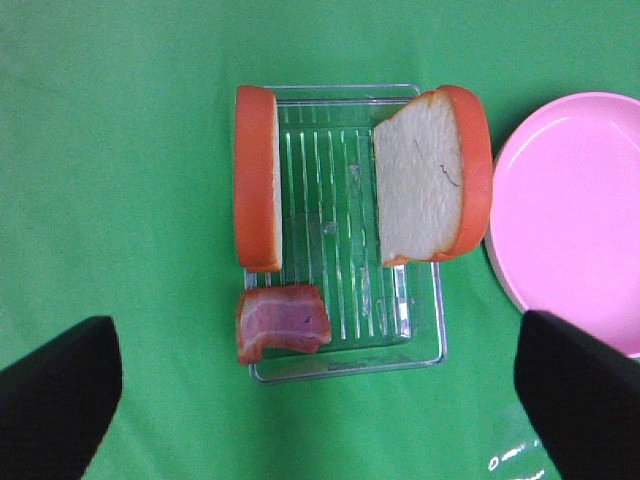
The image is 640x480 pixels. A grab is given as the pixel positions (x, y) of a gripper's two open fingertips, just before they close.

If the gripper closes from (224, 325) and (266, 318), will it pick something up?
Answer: Yes

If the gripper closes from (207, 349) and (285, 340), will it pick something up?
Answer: Yes

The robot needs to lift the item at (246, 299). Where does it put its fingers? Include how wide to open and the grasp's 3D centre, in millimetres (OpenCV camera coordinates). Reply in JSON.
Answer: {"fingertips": [[217, 327], [274, 322]], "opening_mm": 34, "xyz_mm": [-43, 65, 299]}

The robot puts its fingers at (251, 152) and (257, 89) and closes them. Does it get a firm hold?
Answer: No

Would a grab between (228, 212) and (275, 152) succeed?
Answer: No

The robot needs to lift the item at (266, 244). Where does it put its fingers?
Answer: [[212, 183], [291, 181]]

